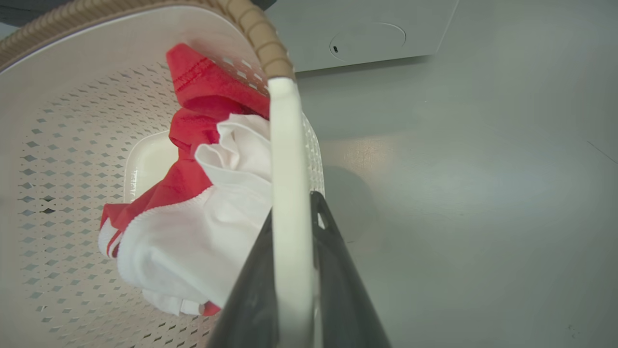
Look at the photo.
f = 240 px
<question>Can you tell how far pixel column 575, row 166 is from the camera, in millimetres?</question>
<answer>248</answer>
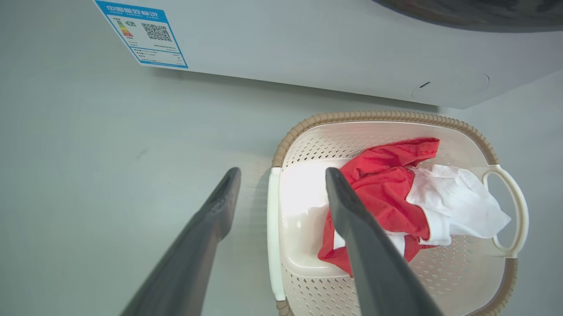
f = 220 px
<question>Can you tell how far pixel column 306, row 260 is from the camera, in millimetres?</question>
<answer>291</answer>
